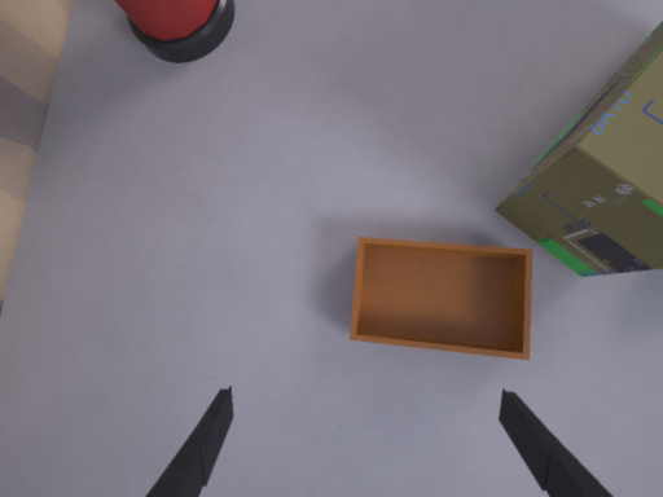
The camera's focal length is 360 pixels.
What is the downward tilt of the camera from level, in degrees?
79

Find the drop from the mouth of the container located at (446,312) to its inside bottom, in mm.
20

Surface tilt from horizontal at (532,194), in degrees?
90

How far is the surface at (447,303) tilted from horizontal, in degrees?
0

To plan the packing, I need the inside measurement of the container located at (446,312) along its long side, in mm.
104

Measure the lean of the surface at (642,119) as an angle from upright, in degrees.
90

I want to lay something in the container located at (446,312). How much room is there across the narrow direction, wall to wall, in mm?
62

